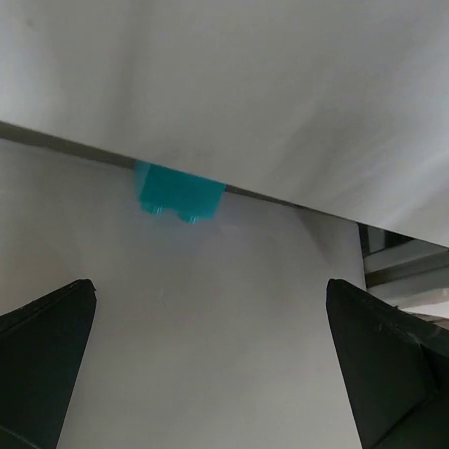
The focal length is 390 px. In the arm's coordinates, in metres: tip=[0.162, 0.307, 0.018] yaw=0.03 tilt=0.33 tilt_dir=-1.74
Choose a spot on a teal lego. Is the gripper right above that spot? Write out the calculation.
Teal lego: pixel (178, 192)
Where the gripper would land: (212, 218)
Gap right in the image ≈ -0.013 m
Gap up in the image ≈ 0.012 m
Image right, in the arm's axes = (cos(yaw), sin(yaw)) = (cos(0.03), sin(0.03)) = (1.000, 0.030)
Image up, in the arm's axes = (-sin(yaw), cos(yaw)) = (-0.030, 1.000)
Move = gap right * image right + gap up * image up = -0.013 * (1.000, 0.030) + 0.012 * (-0.030, 1.000) = (-0.013, 0.012) m
New position = tip + move = (0.162, 0.307) + (-0.013, 0.012) = (0.149, 0.319) m
Length of the move = sqrt((-0.013)^2 + 0.012^2) = 0.018 m
Lined up (within 0.02 m)? 0.018 < 0.02, so yes
